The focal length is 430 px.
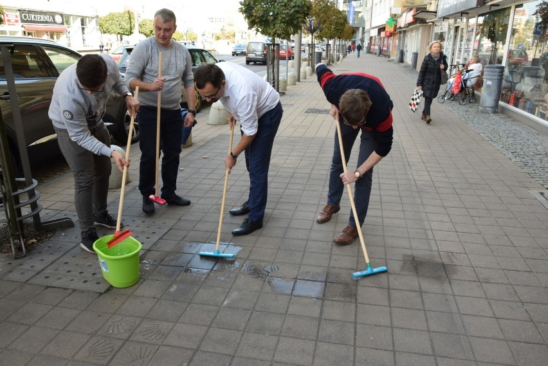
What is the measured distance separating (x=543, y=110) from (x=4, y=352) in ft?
34.5

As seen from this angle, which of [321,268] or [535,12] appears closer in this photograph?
[321,268]

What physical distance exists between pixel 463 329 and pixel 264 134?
228 centimetres

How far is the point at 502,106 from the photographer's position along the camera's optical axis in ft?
37.4

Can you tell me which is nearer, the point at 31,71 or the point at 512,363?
the point at 512,363

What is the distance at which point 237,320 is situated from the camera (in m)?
2.94

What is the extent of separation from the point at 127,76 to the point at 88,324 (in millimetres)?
2445

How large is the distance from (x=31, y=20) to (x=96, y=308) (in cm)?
4447

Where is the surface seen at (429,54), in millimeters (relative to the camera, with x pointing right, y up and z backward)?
(3403, 2818, -9453)

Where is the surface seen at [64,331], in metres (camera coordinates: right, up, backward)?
(-1.37, -0.97, -2.82)

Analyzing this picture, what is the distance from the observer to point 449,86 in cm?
1383

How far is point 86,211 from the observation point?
378 cm

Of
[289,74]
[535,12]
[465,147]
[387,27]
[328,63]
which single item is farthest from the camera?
[387,27]

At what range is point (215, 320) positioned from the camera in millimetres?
2941

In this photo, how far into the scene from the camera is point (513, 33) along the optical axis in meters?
11.6

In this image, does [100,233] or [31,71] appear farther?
[31,71]

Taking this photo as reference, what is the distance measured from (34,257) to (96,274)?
71 centimetres

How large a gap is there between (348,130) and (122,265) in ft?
7.55

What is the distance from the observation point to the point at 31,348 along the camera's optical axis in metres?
2.67

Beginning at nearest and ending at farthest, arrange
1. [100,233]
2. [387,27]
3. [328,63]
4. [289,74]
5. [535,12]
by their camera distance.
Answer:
[100,233], [535,12], [289,74], [328,63], [387,27]

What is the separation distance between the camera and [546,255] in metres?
3.83

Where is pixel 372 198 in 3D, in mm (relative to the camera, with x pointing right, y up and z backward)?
(1182, -186, -5199)

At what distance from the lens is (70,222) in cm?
432
